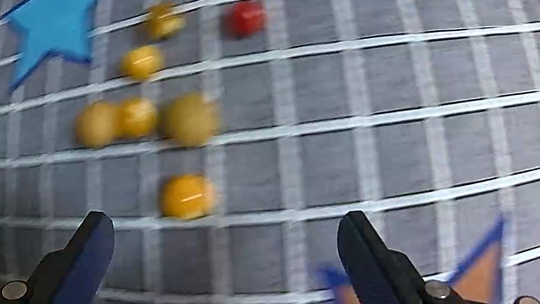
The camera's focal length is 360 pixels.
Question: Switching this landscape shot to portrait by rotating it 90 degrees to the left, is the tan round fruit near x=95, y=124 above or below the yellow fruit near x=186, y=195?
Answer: below

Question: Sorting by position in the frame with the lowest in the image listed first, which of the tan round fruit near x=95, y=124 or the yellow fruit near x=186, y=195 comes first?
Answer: the yellow fruit

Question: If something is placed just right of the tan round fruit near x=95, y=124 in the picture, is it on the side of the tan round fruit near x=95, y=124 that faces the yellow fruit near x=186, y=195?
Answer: yes

